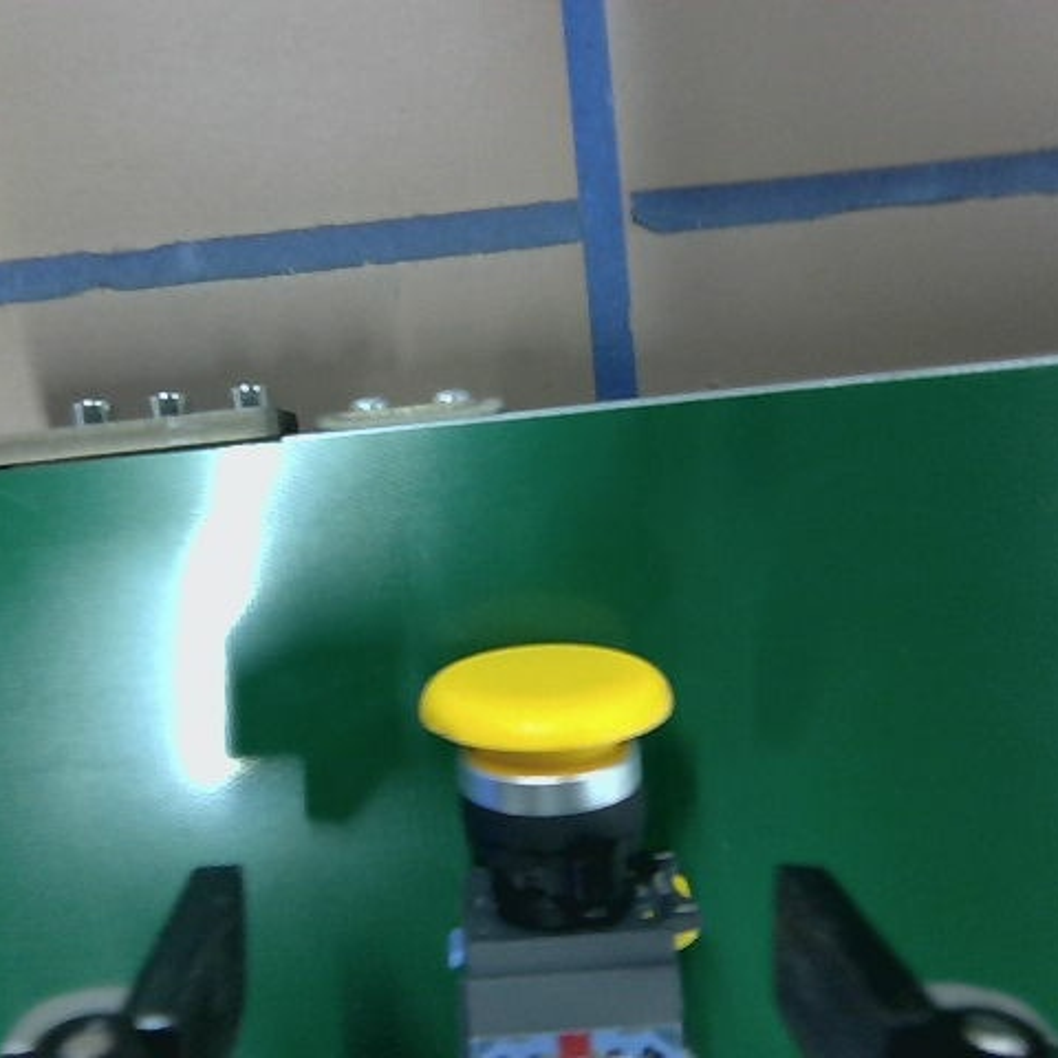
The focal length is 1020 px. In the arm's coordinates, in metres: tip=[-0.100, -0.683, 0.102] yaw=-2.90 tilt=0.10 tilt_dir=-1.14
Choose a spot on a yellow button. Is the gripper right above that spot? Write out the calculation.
Yellow button: pixel (547, 695)
Where the gripper would land: (519, 886)
Offset right in the image ≈ 0.005 m
Offset up in the image ≈ 0.031 m
Image right, in the arm's axes = (cos(yaw), sin(yaw)) = (cos(-2.90), sin(-2.90)) = (-0.971, -0.239)
Image up, in the arm's axes = (-sin(yaw), cos(yaw)) = (0.239, -0.971)
Move = offset right × image right + offset up × image up = 0.005 × (-0.971, -0.239) + 0.031 × (0.239, -0.971) = (0.003, -0.031) m
Target = tip + move = (-0.100, -0.683) + (0.003, -0.031) = (-0.097, -0.714) m
Distance to move = √(0.003² + (-0.031)²) = 0.031 m
Lined up (within 0.02 m)? 0.031 ≥ 0.02, so no
